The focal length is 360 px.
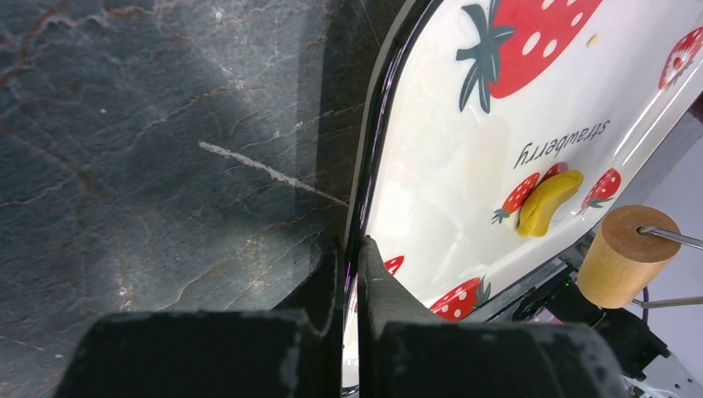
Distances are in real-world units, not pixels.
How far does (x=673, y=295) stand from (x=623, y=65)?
720 millimetres

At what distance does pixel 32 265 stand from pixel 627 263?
28.2 centimetres

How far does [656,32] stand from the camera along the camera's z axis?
0.209 metres

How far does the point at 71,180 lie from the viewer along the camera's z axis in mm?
79

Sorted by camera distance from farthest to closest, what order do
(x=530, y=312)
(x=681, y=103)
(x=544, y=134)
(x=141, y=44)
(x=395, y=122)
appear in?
(x=530, y=312)
(x=681, y=103)
(x=544, y=134)
(x=395, y=122)
(x=141, y=44)

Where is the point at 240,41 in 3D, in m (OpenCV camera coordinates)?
(-0.027, -0.037, 0.083)

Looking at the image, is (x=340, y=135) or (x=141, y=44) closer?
(x=141, y=44)

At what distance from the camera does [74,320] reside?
101 millimetres

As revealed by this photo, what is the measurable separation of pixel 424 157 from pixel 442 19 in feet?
0.182

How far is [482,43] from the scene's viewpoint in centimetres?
12.5

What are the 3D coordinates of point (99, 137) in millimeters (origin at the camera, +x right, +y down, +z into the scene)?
(-56, -14, 77)

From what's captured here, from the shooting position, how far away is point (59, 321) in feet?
0.323

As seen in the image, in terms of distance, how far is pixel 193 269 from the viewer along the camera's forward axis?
11.6cm

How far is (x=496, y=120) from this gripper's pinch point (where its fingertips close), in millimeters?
88

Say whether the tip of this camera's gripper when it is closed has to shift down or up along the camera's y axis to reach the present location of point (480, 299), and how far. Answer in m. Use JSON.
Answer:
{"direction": "down", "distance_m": 0.079}

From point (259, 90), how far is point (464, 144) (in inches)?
3.98

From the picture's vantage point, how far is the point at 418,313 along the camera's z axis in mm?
81

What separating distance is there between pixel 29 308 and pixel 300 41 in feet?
0.320

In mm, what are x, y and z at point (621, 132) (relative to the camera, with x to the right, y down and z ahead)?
(213, -56, 288)

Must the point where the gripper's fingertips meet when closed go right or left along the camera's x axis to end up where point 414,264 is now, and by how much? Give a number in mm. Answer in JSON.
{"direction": "right", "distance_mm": 35}

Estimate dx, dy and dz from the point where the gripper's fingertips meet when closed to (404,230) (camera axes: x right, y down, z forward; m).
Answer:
(0.025, -0.004, 0.028)

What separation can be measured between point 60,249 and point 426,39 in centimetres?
11.4

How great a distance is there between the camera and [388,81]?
0.339 feet

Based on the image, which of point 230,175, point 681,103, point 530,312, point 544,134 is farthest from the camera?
point 530,312

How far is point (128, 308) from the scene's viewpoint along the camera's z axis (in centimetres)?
11.0

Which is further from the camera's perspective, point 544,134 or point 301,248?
point 544,134

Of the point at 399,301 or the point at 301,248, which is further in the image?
the point at 301,248
